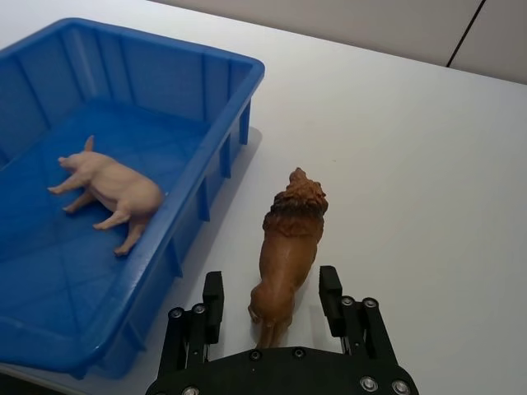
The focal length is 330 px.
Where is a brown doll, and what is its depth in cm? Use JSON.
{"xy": [288, 239], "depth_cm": 17.1}
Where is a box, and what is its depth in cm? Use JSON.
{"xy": [165, 42], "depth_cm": 26.6}
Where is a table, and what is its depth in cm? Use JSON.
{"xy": [395, 164], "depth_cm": 30.6}
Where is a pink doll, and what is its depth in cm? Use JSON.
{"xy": [116, 189], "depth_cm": 21.0}
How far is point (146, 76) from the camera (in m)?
0.290
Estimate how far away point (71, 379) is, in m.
0.164
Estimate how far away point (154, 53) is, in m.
0.272
